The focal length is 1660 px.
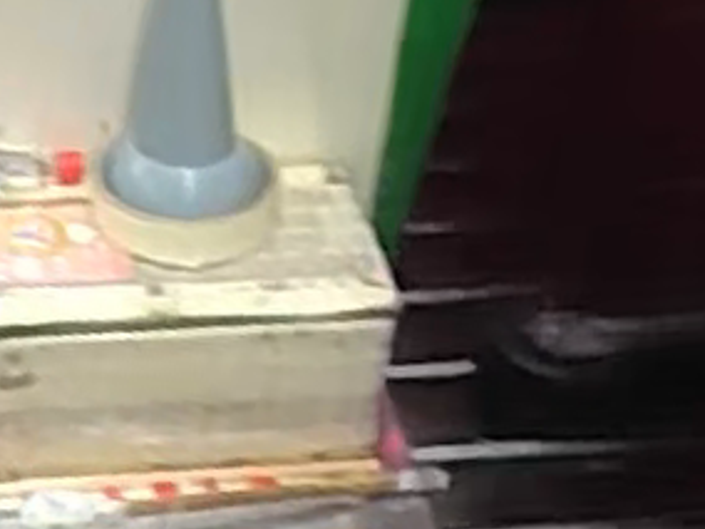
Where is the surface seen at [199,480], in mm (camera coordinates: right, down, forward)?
(-68, 96, 733)

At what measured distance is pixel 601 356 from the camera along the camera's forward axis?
859 mm

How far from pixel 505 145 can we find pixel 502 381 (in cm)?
38.6

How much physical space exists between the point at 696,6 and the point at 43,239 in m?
0.631

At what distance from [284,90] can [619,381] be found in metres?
0.225

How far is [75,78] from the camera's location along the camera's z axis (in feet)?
2.751

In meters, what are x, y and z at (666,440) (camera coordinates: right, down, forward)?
(0.160, 0.091, 0.867)

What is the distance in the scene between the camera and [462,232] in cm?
101.9

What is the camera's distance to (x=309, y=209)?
30.40 inches

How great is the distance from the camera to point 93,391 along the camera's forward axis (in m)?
0.709

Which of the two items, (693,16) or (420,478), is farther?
(693,16)

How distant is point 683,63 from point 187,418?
59.2cm

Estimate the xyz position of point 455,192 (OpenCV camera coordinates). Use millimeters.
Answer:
(63, -44, 1048)

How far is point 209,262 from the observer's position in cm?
72.4

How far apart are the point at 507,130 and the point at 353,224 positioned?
469 mm

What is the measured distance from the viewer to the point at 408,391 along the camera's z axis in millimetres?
904

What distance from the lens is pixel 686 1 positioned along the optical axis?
3.987 feet

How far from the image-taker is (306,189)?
0.788 m

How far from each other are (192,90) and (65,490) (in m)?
0.231

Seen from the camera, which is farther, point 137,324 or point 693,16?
point 693,16
